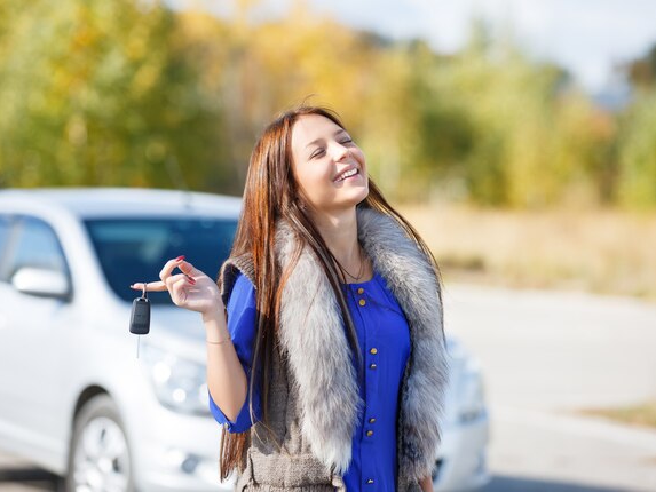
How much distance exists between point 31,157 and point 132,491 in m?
21.3

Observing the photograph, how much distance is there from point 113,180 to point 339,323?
901 inches

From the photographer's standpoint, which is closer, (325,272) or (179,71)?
(325,272)

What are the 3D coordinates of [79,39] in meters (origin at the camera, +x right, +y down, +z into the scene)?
(-4.79, -3.99, 25.03)

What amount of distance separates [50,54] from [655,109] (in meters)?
17.7

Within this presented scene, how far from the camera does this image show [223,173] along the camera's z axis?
62436 millimetres

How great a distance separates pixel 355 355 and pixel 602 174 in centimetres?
4816

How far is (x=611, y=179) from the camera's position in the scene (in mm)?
51186

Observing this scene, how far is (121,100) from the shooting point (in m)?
25.2

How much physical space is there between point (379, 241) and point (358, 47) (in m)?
69.8

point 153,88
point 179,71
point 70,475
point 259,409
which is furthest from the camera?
point 179,71

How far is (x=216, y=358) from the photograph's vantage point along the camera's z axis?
291 centimetres

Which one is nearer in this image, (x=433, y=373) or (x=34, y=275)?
(x=433, y=373)

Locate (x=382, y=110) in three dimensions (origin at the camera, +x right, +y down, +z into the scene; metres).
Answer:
(2.21, -5.46, 52.11)

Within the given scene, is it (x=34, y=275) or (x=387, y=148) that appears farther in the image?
(x=387, y=148)

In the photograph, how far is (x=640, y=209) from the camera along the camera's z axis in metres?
29.0

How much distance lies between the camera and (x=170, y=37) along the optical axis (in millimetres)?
28599

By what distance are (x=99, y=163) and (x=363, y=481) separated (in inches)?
923

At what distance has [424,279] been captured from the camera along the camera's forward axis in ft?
10.7

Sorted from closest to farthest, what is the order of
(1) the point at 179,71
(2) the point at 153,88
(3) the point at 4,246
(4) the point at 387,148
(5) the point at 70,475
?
(5) the point at 70,475, (3) the point at 4,246, (2) the point at 153,88, (1) the point at 179,71, (4) the point at 387,148

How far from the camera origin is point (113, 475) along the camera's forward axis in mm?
5928

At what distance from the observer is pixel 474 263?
27576mm

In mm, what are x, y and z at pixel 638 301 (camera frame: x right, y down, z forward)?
(4923, 881, 20535)
